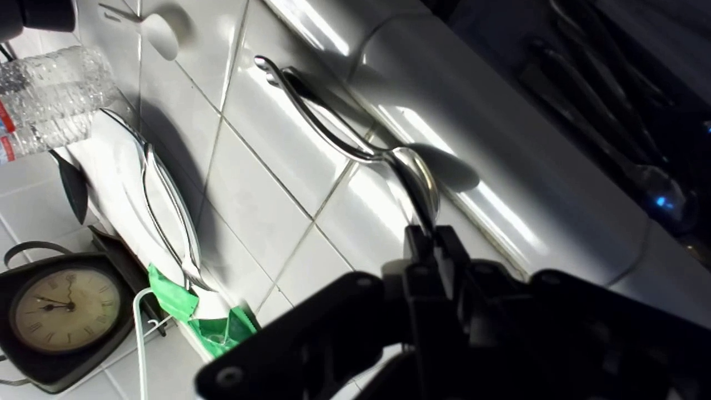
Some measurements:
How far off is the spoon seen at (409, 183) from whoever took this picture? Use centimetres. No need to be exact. Approximately 18 centimetres
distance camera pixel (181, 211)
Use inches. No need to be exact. Approximately 15 inches
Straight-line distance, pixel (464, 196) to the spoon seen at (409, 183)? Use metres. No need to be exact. Approximately 0.04 metres
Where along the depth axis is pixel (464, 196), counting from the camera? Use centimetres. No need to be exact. Approximately 20 centimetres
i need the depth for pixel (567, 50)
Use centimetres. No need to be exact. Approximately 30 centimetres
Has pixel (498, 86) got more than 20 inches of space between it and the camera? No
